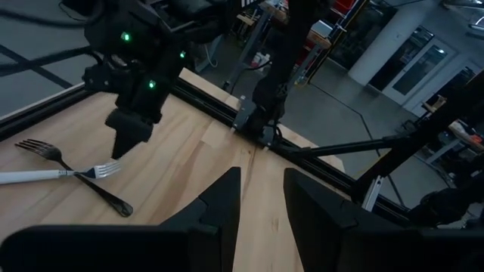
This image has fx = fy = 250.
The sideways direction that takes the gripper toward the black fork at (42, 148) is left.
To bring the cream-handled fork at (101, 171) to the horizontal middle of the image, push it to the right.
